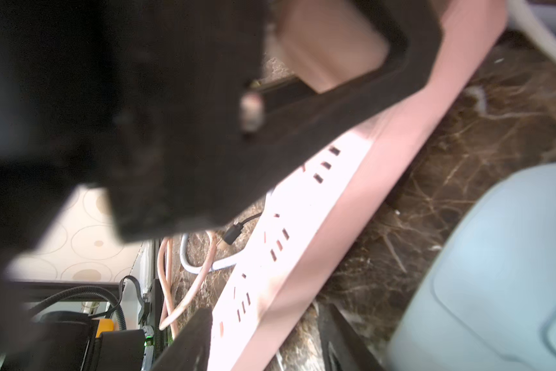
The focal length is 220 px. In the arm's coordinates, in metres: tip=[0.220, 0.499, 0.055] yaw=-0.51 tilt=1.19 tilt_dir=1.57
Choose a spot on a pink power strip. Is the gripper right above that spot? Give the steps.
Pink power strip: pixel (322, 205)
Going straight down, the gripper lands at: (267, 316)
Gap right in the picture: about 0.032 m
Gap up in the picture: about 0.039 m
Picture right, in the arm's axes = (cos(yaw), sin(yaw)) = (cos(-0.51), sin(-0.51)) = (0.873, -0.488)
Picture up, in the arm's axes = (-sin(yaw), cos(yaw)) = (0.488, 0.873)
Move = gap right * picture right + gap up * picture up = 0.032 * (0.873, -0.488) + 0.039 * (0.488, 0.873) = (0.047, 0.018) m
New position = tip + move = (0.220, 0.499) + (0.047, 0.018) = (0.267, 0.517) m
Distance to move = sqrt(0.047^2 + 0.018^2) = 0.050 m
Lined up (within 0.02 m)? 0.050 >= 0.02, so no
